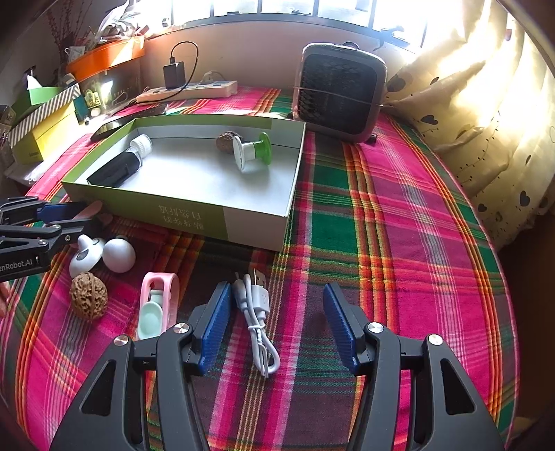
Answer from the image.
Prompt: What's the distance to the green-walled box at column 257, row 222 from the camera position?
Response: ~4.9 in

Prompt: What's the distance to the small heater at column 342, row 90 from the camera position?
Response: ~8.3 in

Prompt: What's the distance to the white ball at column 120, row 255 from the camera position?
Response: ~4.5 in

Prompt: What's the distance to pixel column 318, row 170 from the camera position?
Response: ~8.4 in

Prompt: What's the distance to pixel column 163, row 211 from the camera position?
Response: ~5.3 in

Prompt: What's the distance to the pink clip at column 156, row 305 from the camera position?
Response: ~3.7 in

